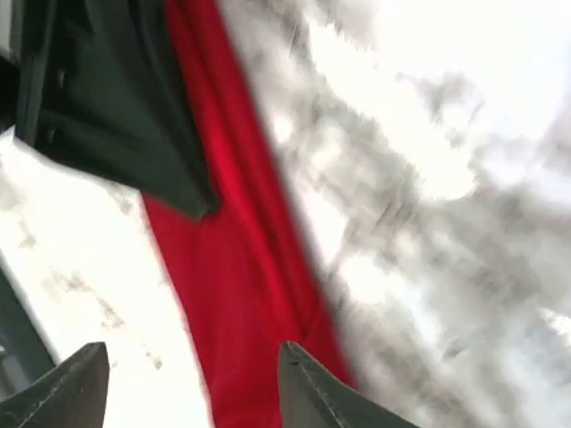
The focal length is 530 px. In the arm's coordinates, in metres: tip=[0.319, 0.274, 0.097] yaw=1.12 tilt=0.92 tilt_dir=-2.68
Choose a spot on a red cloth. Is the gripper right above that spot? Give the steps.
Red cloth: pixel (250, 295)
Going straight down, the gripper lands at: (357, 278)
Offset right in the image ≈ -0.045 m
Offset up in the image ≈ -0.016 m
Image right, in the arm's axes = (cos(yaw), sin(yaw)) = (cos(1.12), sin(1.12)) = (0.436, 0.900)
Image up, in the arm's axes = (-sin(yaw), cos(yaw)) = (-0.900, 0.436)
Move = offset right × image right + offset up × image up = -0.045 × (0.436, 0.900) + (-0.016) × (-0.900, 0.436) = (-0.005, -0.047) m
Target = tip + move = (0.319, 0.274) + (-0.005, -0.047) = (0.314, 0.227) m
Distance to move = √((-0.005)² + (-0.047)²) = 0.047 m
Lined up (within 0.02 m)? 0.047 ≥ 0.02, so no
